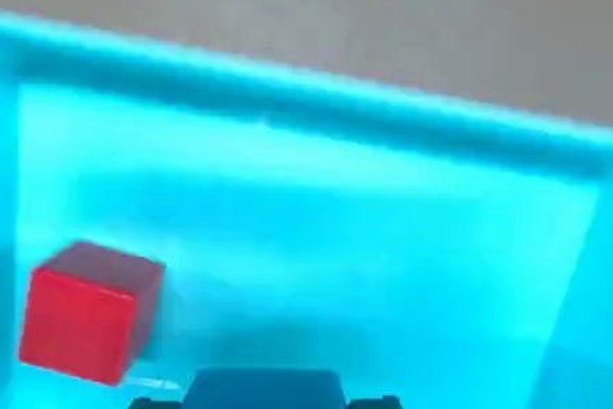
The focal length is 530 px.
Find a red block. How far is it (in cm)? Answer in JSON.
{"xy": [93, 300], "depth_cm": 23.2}
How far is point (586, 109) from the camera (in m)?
0.27
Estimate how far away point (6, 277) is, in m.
0.27
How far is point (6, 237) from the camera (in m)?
0.27
